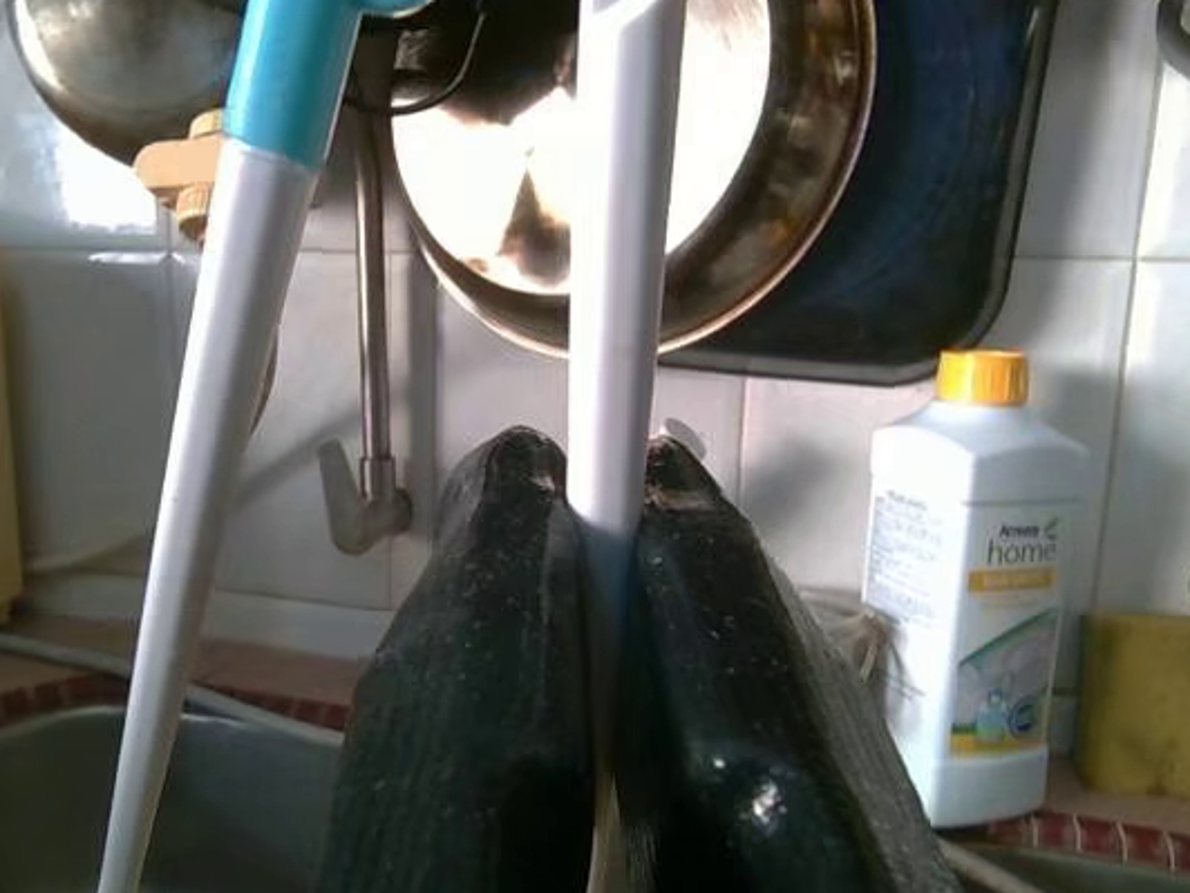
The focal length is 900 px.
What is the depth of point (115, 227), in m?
0.612
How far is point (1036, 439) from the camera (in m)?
0.404
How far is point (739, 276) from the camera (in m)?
0.445
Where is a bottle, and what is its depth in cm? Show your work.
Position in the image: (965, 591)
Opposite edges: (957, 828), (988, 350)
Size in the image = √((988 - 957)² + (828 - 350)²) = 479 px
Real size ≈ 22.6 cm
Distance = focal length · real size / size in the image = 900 · 22.6 / 479 = 42.5 cm
